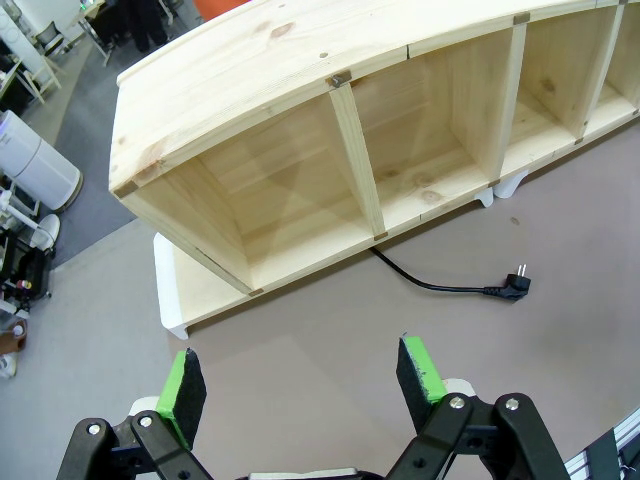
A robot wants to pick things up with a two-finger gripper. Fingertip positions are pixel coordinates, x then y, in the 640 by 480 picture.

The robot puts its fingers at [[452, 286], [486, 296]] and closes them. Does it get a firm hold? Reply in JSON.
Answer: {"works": false, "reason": "too_narrow"}

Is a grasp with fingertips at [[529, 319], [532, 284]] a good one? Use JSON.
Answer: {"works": false, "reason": "slips"}

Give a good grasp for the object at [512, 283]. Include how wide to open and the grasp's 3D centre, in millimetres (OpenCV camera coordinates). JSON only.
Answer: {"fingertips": [[459, 301], [461, 279]], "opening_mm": 32, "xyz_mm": [210, 60, 482]}

